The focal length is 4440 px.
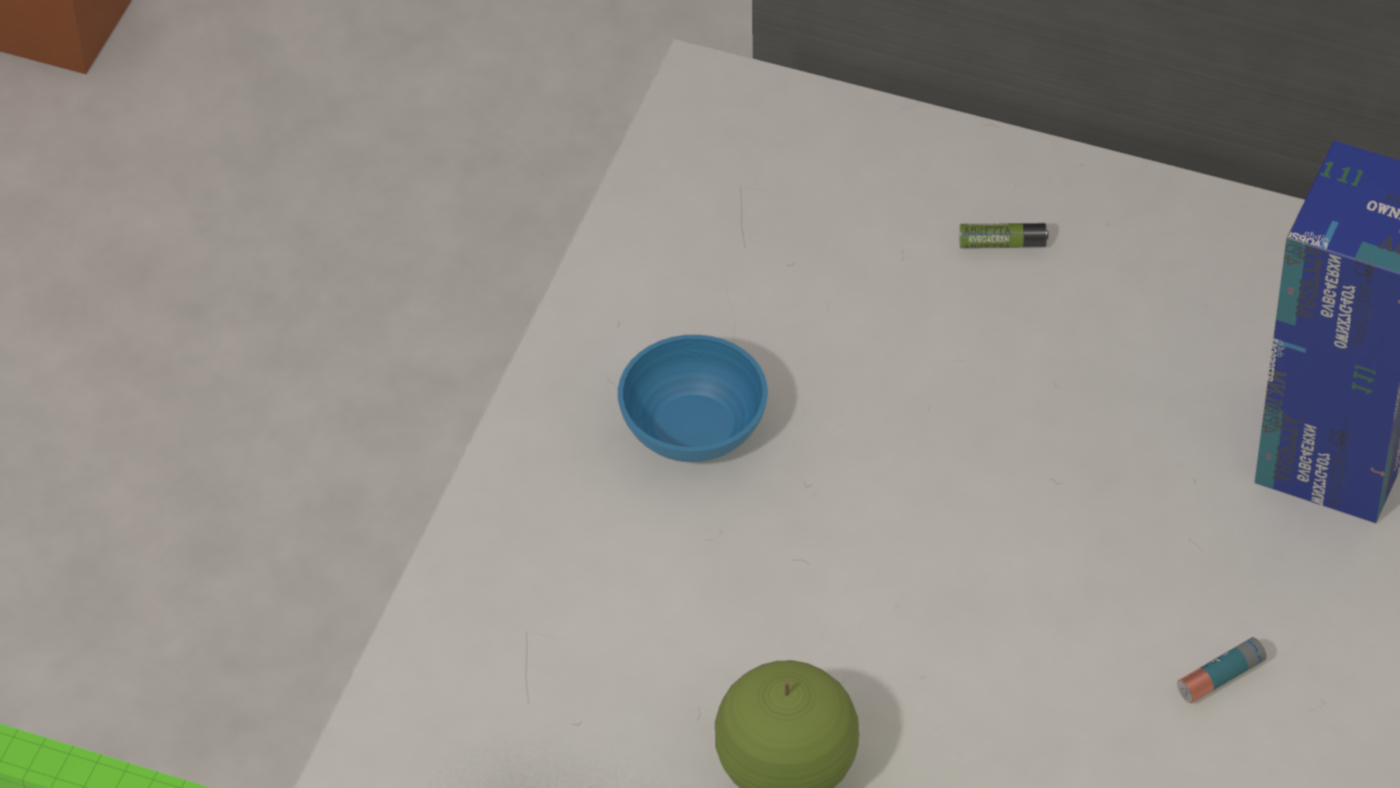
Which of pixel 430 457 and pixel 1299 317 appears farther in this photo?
pixel 430 457

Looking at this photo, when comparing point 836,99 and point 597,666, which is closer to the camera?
point 597,666

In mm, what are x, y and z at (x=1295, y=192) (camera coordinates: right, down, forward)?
(381, -129, 2842)

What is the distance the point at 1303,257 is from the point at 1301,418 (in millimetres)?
129

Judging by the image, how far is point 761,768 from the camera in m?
2.29

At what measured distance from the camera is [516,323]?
3.56 m

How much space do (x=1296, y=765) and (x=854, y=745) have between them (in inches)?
9.36

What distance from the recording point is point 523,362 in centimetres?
252.5

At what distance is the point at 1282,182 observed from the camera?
2.84m

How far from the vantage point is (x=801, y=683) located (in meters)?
2.30

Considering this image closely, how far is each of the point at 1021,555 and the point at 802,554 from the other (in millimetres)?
120

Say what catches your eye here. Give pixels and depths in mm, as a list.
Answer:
- battery [1003,235]: 2562 mm

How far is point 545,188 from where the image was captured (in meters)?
3.65

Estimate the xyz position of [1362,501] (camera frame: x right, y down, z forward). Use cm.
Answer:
(36.3, 5.9, 243.2)

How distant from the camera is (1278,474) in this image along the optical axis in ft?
8.02

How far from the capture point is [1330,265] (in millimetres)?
2301

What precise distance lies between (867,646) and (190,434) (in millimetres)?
1207

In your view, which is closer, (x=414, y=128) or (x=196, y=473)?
(x=196, y=473)
